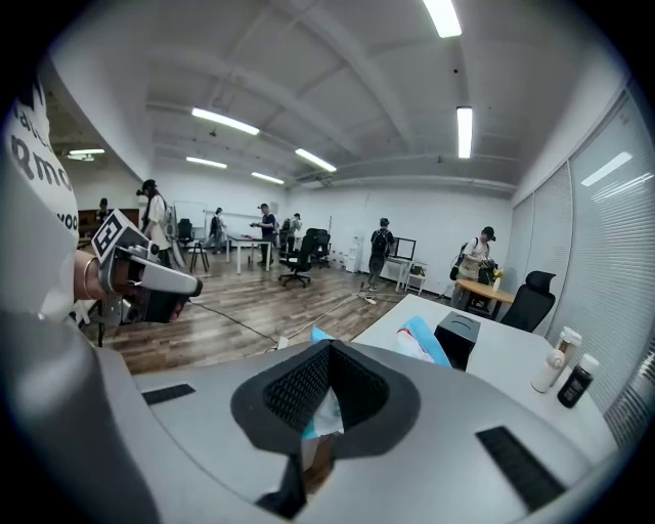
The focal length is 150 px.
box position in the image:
(x=456, y=335)
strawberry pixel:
not in this picture
